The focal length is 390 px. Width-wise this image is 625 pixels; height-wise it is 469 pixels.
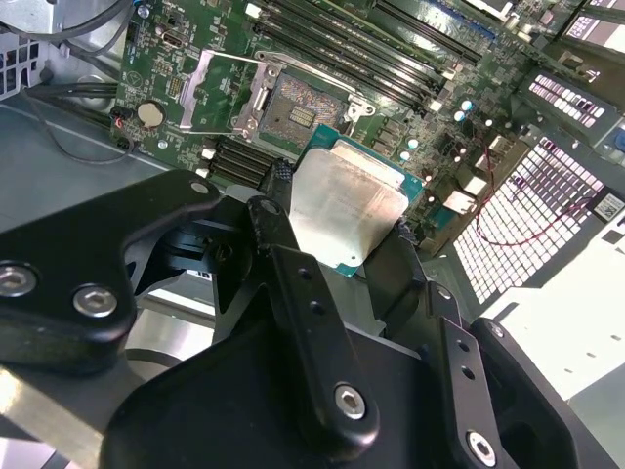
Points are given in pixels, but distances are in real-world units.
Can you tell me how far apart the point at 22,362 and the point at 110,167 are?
290 millimetres

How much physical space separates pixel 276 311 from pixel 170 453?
3.3cm

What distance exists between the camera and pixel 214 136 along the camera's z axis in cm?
32.8

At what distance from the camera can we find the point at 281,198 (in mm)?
127

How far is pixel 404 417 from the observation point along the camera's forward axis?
73 millimetres

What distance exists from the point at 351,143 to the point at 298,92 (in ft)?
0.609

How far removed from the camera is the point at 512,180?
0.298 metres

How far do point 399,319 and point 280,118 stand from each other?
23.4 cm

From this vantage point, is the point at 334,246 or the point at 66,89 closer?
the point at 334,246

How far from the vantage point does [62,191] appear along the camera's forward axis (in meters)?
0.268

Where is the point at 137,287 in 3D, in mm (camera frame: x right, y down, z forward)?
(-42, 13, 92)

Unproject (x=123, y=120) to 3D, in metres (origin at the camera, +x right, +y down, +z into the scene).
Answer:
(-0.152, -0.091, 0.313)

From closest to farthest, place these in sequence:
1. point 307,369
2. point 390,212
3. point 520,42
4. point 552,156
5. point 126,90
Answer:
point 307,369
point 390,212
point 520,42
point 552,156
point 126,90

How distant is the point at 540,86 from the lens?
0.909 feet

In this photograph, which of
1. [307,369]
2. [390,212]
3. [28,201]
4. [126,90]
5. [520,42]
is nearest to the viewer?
[307,369]

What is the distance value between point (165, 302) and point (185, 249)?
149 millimetres

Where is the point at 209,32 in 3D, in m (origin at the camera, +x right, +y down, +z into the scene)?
(-0.074, -0.147, 0.282)

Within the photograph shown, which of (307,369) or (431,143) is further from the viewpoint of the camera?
(431,143)

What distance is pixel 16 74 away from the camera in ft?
0.930

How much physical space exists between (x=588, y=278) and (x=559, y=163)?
0.851 ft

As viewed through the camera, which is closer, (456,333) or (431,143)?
(456,333)

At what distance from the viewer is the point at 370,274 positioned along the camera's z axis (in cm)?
15.0

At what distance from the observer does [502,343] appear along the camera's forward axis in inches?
4.16
